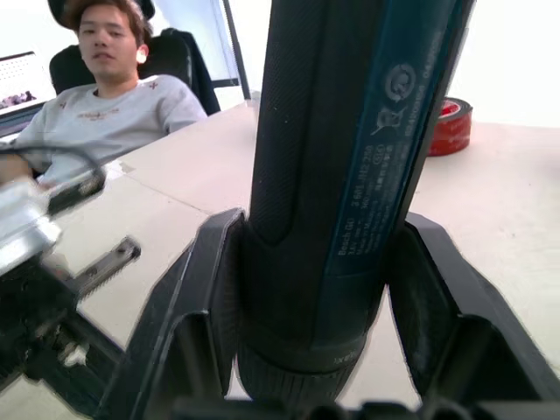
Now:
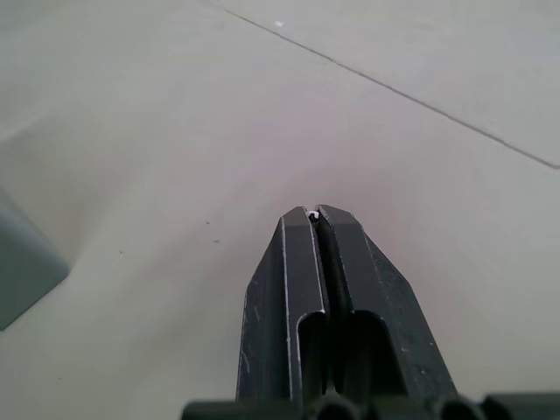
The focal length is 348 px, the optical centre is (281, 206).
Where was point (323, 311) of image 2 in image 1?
on the gripper
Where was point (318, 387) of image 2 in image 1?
on the gripper
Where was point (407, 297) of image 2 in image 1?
on the gripper
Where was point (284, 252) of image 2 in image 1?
on the gripper
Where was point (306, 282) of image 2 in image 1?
on the gripper
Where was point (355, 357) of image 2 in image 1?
on the gripper
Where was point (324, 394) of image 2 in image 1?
on the gripper
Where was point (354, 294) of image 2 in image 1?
on the gripper
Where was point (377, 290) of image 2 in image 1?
on the gripper
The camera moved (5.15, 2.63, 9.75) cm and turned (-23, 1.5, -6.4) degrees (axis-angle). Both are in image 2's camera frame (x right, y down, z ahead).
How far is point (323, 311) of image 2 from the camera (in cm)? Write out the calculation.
Match in image 1: it moves with the camera, so can't triangulate
Depth ≈ 5.8 cm
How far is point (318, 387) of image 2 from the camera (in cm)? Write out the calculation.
Match in image 1: it moves with the camera, so can't triangulate
Depth ≈ 5.7 cm
